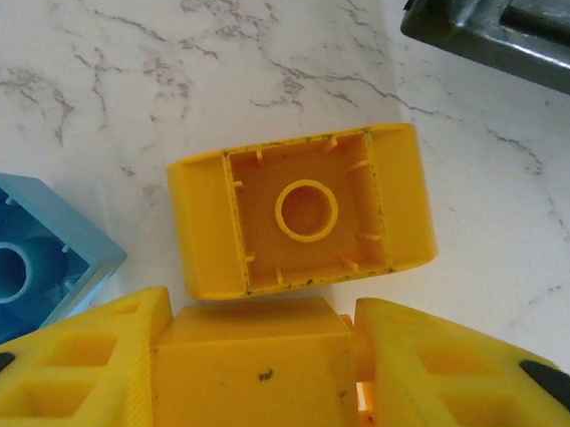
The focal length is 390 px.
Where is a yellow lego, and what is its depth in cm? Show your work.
Pixel: (278, 216)
Edges: (178, 233), (425, 192)
Span in pixels = sqrt((425 - 178)**2 + (233 - 192)**2) = 250 px
True span ~ 5.6 cm
Depth = focal length * true span / span in pixels = 390 * 5.6 / 250 = 8.7 cm
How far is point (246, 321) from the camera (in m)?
0.09
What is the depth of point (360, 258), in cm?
9.1
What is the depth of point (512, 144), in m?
0.11
